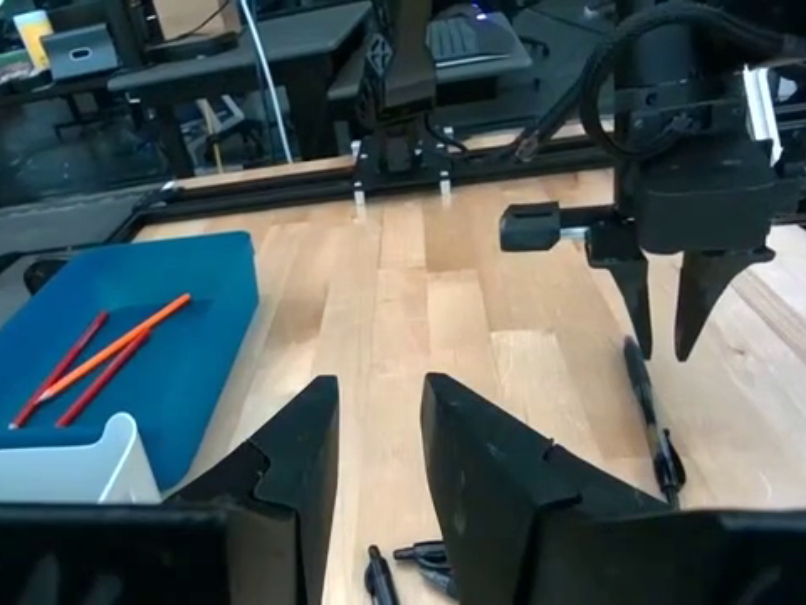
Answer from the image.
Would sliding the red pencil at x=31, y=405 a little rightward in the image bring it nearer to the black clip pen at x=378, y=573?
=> yes
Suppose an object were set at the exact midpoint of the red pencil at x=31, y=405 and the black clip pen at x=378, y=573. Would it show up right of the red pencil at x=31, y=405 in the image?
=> yes
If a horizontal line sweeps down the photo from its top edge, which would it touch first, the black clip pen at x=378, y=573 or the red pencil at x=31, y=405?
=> the red pencil
